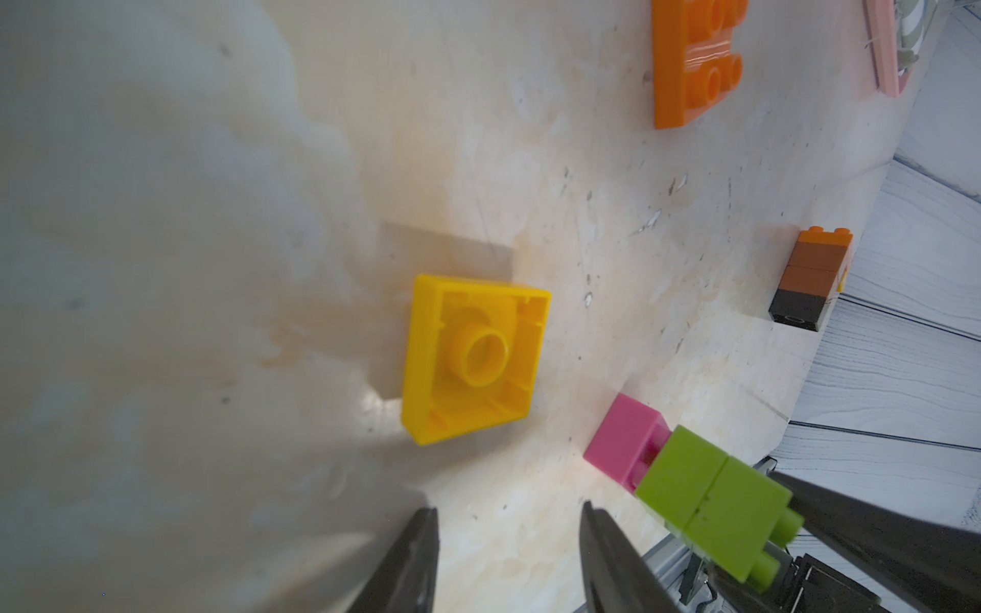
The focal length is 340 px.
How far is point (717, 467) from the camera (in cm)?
12.0
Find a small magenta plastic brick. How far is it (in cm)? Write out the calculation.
Location: (631, 435)
Edges: (606, 474), (649, 407)
Size in pixels = √((649 − 606)² + (474 − 407)²) = 80 px
Real size ≈ 3.1 cm
Distance from the camera = focal length × real size ÷ size in pixels = 340 × 3.1 ÷ 80 = 13.2 cm
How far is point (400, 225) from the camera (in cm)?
6.8
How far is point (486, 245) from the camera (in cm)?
8.3
